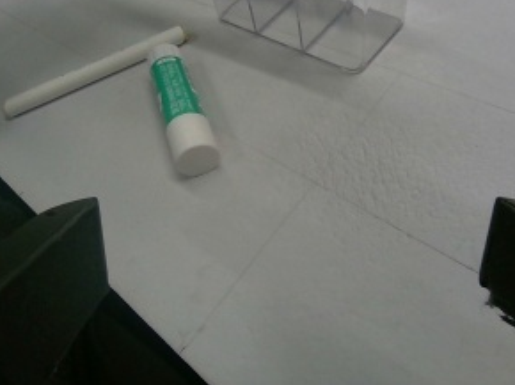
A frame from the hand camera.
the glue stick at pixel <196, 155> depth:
8.3 in
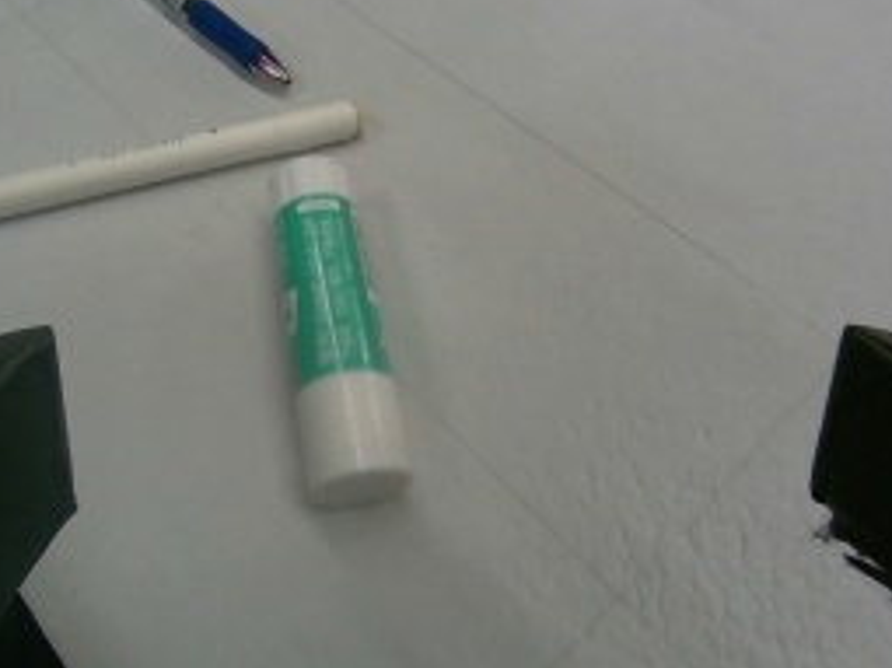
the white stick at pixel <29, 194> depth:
9.7 in
